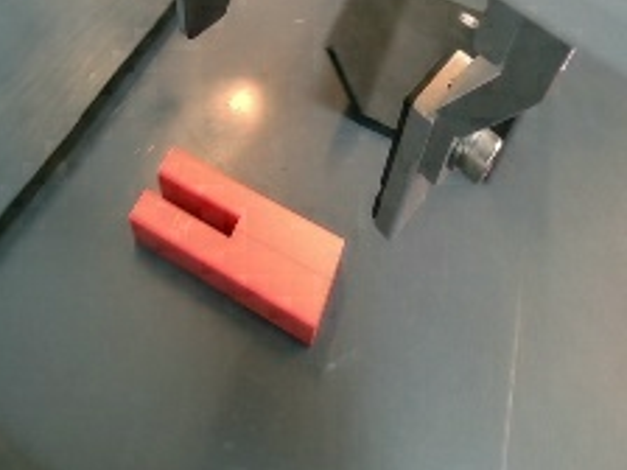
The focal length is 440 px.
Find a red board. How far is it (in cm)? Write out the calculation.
Location: (256, 250)
Opposite edges: (162, 192), (329, 295)
Apparent size = sqrt((329 - 162)^2 + (295 - 192)^2) = 196 px
Physical size ≈ 9.9 cm
Distance from the camera = focal length * physical size / apparent size = 440 * 9.9 / 196 = 22.2 cm
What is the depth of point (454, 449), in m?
0.184
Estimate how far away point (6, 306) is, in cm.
21.0
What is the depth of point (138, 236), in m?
0.224
